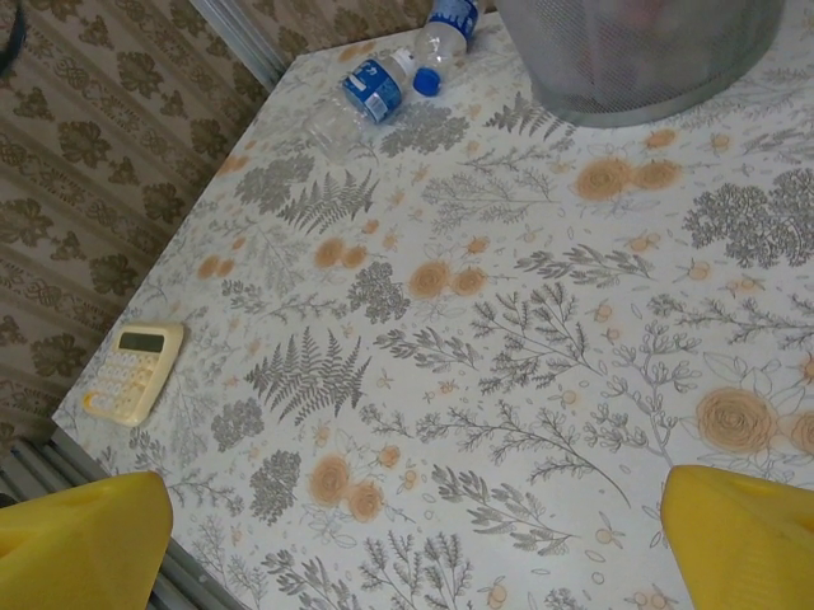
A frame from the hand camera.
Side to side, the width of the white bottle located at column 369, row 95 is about 67 mm.
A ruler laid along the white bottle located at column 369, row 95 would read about 160 mm.
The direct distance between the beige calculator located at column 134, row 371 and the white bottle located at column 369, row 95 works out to 433 mm.
